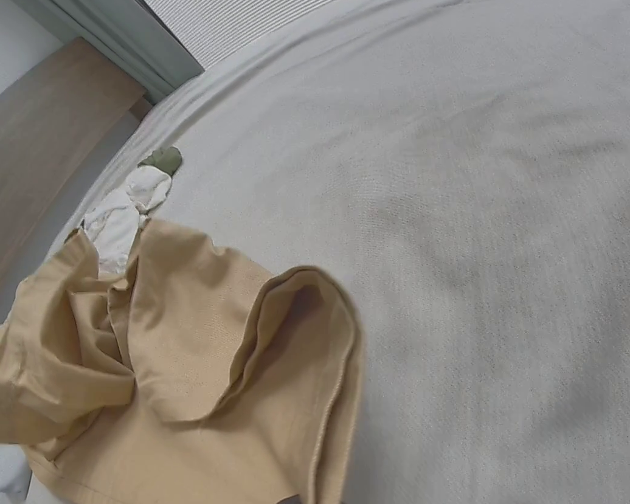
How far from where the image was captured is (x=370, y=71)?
340 mm

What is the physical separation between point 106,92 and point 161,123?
507mm

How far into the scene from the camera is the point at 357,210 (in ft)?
0.68

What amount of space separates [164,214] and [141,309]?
26.6cm

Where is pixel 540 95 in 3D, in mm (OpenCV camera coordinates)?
(155, -118, 190)

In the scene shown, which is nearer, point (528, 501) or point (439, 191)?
point (528, 501)

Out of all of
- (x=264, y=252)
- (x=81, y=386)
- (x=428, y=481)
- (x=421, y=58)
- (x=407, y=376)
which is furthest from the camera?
(x=421, y=58)

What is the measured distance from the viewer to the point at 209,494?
103 millimetres

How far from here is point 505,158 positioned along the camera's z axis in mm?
170

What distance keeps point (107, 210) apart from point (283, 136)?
28.2 cm

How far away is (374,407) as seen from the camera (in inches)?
4.80

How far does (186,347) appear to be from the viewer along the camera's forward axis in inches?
6.00

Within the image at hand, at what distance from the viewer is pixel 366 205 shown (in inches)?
8.06

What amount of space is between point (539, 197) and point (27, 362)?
1.001 ft

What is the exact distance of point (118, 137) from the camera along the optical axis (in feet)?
3.86

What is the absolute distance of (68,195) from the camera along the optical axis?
3.015ft

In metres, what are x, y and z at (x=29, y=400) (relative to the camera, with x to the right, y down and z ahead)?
(-0.178, 0.079, 0.136)

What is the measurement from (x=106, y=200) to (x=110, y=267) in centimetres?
15.3

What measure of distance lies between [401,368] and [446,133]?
16.4cm

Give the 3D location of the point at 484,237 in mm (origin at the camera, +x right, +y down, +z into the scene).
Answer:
(83, -10, 147)

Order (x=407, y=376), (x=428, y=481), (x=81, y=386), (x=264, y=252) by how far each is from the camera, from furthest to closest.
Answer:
(x=264, y=252) > (x=81, y=386) > (x=407, y=376) > (x=428, y=481)

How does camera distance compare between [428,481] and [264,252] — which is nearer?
[428,481]

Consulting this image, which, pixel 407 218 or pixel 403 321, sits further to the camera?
pixel 407 218
